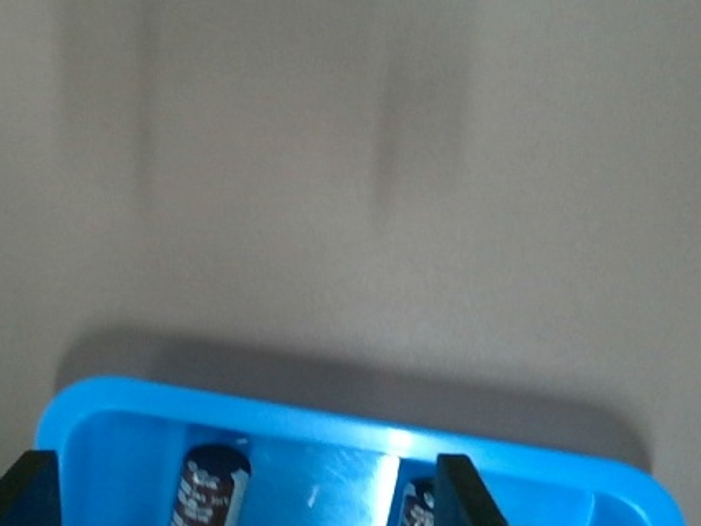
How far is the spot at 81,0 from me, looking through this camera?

About 9.6in.

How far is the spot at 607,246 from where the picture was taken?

About 10.5in.

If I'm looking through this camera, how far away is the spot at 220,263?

About 10.6in.

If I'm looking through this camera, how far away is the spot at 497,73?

About 9.8in.

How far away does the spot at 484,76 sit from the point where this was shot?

About 9.9in.

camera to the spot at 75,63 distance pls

About 9.8in.

